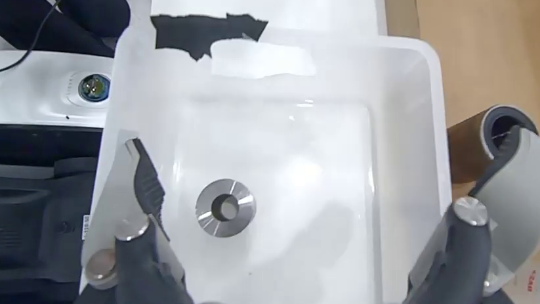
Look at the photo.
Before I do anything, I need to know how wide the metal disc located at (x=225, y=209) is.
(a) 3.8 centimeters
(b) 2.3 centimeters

(a)

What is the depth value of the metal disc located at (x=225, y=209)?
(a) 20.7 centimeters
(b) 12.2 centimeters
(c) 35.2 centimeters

(a)

